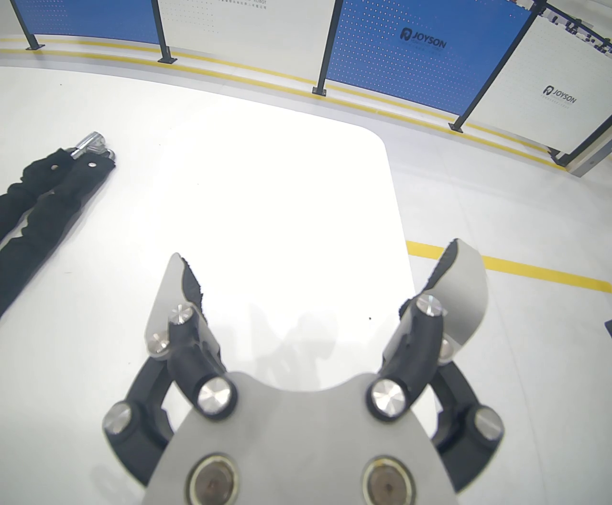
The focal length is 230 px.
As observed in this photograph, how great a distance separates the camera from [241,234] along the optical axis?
25.2cm

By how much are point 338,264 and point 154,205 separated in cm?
21.7

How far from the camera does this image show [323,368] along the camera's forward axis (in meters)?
0.190

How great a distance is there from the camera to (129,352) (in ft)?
0.571

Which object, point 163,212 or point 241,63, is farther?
point 241,63

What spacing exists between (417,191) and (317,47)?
1503 mm

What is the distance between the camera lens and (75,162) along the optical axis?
9.88 inches

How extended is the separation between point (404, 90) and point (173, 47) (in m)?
2.203

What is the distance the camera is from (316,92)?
212.4 centimetres

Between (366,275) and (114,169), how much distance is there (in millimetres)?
330

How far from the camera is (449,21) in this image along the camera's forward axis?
5.060ft

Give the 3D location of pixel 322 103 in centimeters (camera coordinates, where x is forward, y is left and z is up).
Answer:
(203.1, -17.1, 125.6)

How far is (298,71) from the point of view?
2.066 metres

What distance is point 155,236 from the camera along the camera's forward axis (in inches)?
9.17

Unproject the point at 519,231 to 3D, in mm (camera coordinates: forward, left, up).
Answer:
(1484, -1457, 83)

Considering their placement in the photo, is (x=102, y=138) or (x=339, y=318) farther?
(x=102, y=138)

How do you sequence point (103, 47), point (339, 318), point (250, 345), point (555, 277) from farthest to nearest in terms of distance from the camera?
1. point (103, 47)
2. point (555, 277)
3. point (339, 318)
4. point (250, 345)

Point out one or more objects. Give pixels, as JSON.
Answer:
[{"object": "lock", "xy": [43, 201]}]
